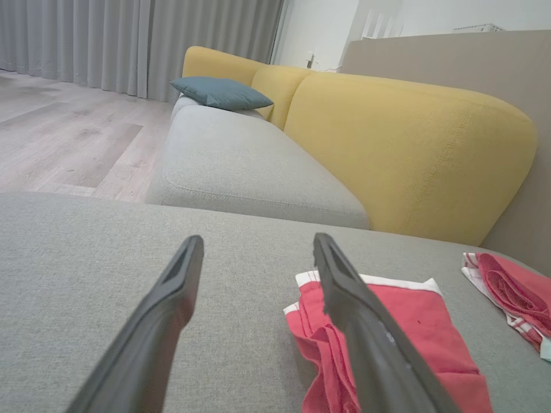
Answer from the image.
Q1. is the spot at (334, 59) more distant from the lens than the spot at (214, 113)
A1. Yep

Q2. The spot at (258, 230) — depth?
A2. 0.42 meters

Q3. The spot at (23, 139) — depth?
A3. 1.36 meters

Q4. camera to the spot at (530, 75) distance pls
A4. 0.78 meters

Q5. Tell me the distance between the spot at (530, 75) and the spot at (214, 113).
A5. 1.10 meters

Q6. What's the depth to the spot at (258, 89)?
A6. 2.36 meters

